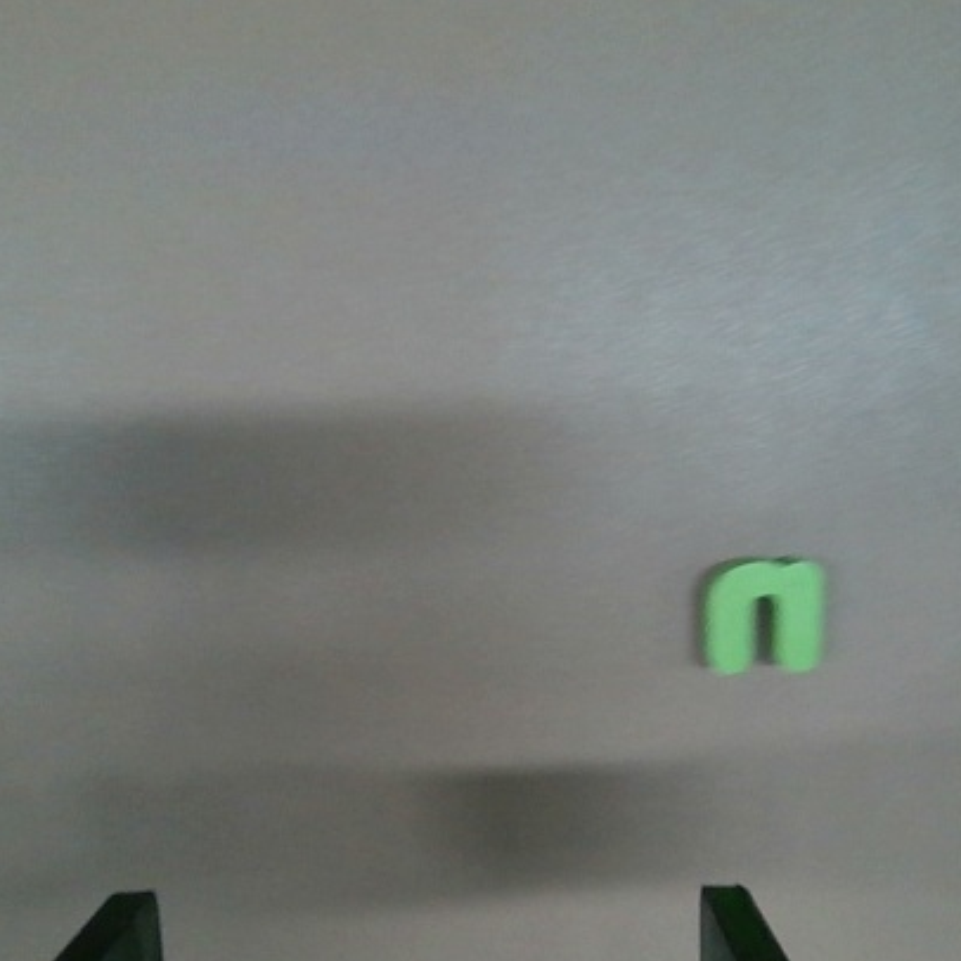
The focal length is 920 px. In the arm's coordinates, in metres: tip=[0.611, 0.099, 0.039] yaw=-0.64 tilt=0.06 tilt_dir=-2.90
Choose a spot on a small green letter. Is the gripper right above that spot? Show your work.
Small green letter: pixel (789, 583)
Spot straight below the gripper: (450, 799)
Error right in the picture: about 0.073 m
Error up in the picture: about 0.051 m
Picture right, in the arm's axes = (cos(yaw), sin(yaw)) = (cos(-0.64), sin(-0.64)) = (0.802, -0.597)
Picture up, in the arm's axes = (-sin(yaw), cos(yaw)) = (0.597, 0.802)
Move = error right * picture right + error up * picture up = 0.073 * (0.802, -0.597) + 0.051 * (0.597, 0.802) = (0.089, -0.003) m
Goal = tip + move = (0.611, 0.099) + (0.089, -0.003) = (0.700, 0.096) m
Distance to move = sqrt(0.089^2 + (-0.003)^2) = 0.089 m
Lined up (within 0.02 m)? 0.089 >= 0.02, so no
